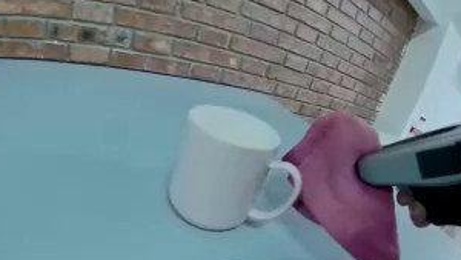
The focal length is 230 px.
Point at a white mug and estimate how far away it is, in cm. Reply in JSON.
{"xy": [220, 173], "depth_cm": 17.1}
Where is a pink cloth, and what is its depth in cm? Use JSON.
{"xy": [355, 211], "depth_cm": 16.5}
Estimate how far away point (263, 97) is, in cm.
77.8
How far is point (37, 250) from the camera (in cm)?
14.1
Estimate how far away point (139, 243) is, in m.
0.18
